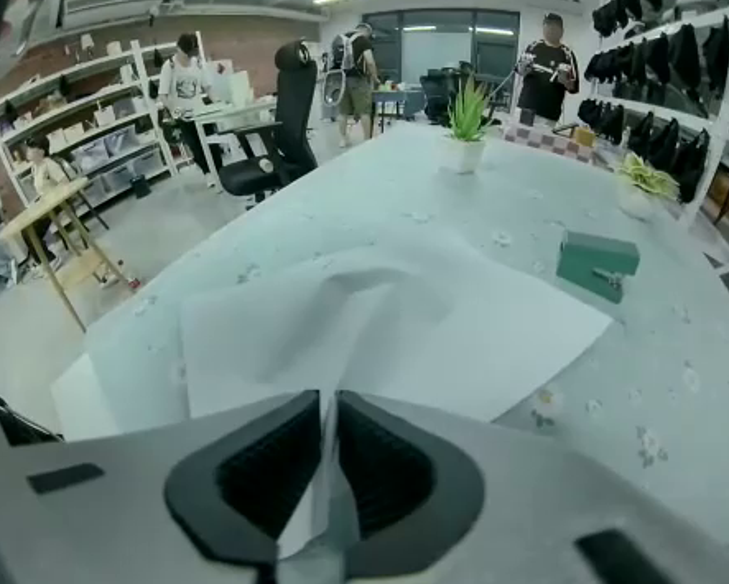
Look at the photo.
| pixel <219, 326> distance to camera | 13.2 cm |
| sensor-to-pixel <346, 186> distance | 28.7 cm |
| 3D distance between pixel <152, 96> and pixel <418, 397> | 435.1 cm |
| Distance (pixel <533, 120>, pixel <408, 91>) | 171.3 cm |
